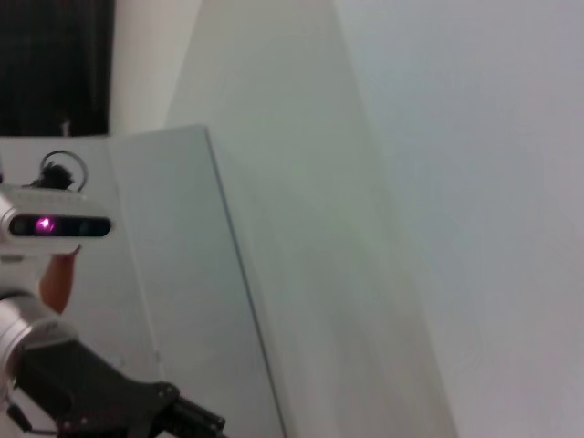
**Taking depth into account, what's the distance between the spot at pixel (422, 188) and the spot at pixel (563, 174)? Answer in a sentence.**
A straight line from the spot at pixel (422, 188) to the spot at pixel (563, 174) would be 0.203 meters long.

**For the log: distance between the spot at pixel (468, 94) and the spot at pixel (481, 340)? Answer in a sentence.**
The spot at pixel (468, 94) and the spot at pixel (481, 340) are 0.270 meters apart.

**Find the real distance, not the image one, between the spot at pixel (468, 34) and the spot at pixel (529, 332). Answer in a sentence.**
Taking depth into account, the spot at pixel (468, 34) and the spot at pixel (529, 332) are 0.302 meters apart.

